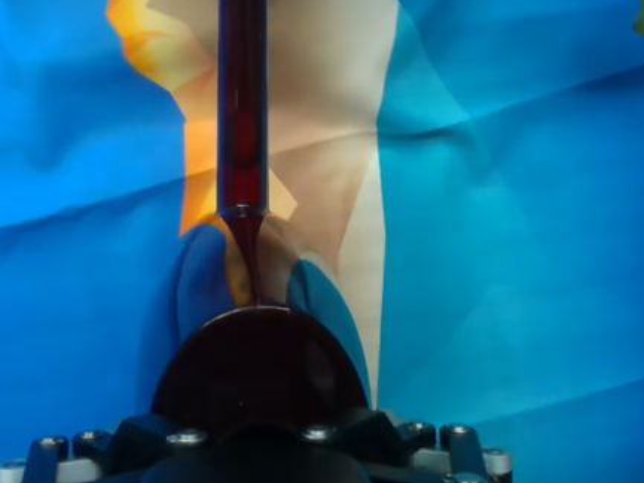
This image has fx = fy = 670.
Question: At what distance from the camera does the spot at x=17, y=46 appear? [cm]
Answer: It's 36.7cm away.

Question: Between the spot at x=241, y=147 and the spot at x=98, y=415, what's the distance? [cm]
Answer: Estimated: 30.0cm.

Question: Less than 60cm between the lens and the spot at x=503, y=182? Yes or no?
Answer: Yes

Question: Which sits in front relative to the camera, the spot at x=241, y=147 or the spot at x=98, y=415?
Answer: It's the spot at x=241, y=147.

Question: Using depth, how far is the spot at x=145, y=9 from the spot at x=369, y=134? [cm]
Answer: That's roughly 14.8cm.

